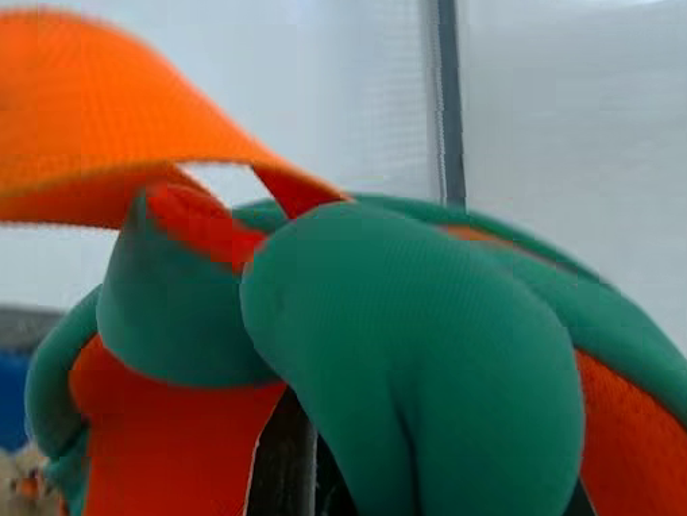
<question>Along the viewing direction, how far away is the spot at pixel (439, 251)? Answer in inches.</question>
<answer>about 2.5 inches</answer>
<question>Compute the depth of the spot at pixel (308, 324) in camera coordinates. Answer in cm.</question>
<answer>about 6.3 centimeters</answer>
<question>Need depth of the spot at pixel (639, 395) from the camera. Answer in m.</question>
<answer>about 0.081 meters</answer>
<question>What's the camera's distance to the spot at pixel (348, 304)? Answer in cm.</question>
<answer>about 6.1 centimeters</answer>
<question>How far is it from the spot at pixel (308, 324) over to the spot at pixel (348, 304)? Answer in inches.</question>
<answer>about 0.2 inches</answer>
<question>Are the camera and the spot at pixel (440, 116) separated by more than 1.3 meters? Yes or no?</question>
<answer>no</answer>
